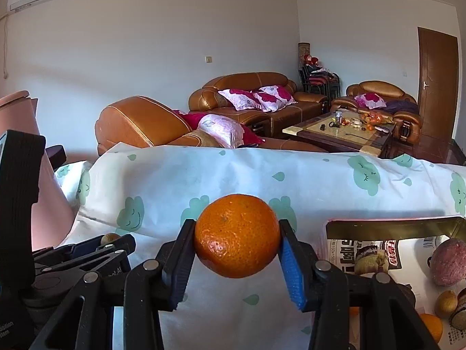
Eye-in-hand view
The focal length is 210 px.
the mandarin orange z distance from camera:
4 inches.
